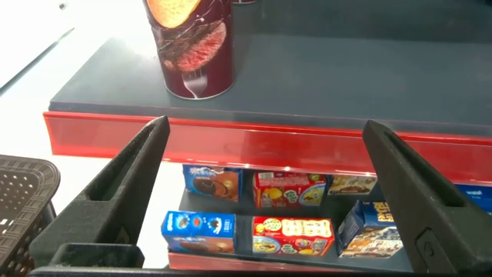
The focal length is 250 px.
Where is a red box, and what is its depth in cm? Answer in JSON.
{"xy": [284, 235], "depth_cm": 48.3}
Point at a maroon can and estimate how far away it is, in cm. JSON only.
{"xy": [190, 22], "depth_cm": 17.9}
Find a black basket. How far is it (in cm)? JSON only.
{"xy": [29, 175], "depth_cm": 25.3}
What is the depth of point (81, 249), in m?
0.061
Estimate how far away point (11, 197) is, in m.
0.279
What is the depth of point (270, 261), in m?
0.527
